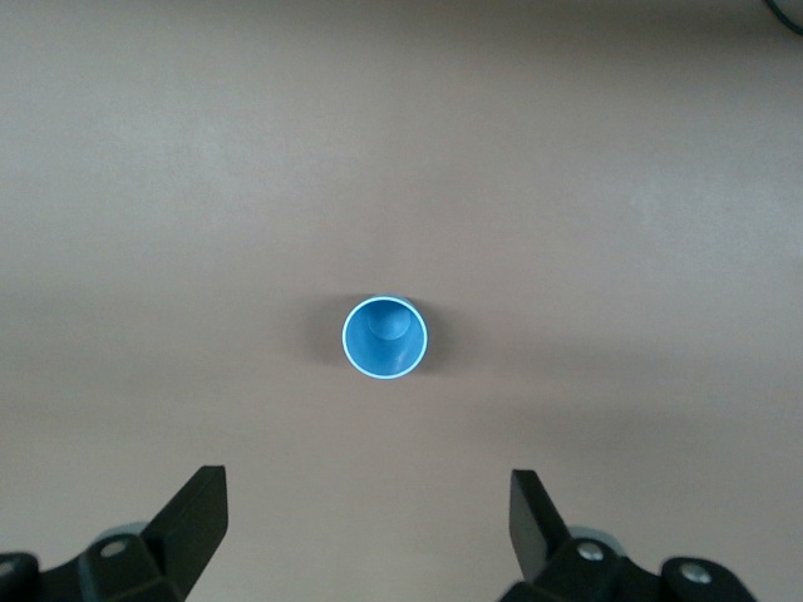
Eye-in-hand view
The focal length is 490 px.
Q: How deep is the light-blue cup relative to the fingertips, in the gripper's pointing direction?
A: 392 mm.
